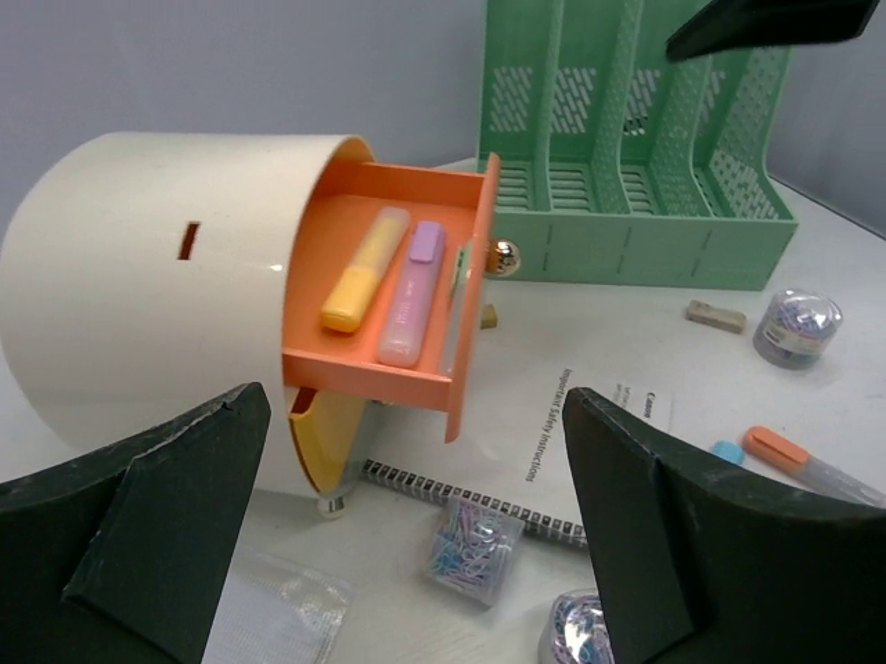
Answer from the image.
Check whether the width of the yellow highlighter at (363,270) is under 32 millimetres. yep
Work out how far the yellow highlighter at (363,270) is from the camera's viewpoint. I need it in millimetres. roughly 327 millimetres
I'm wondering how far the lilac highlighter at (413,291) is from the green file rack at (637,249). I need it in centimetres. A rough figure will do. roughly 34 centimetres
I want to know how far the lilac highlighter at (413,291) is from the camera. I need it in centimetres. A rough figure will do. roughly 32 centimetres
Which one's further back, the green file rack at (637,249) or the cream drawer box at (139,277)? the green file rack
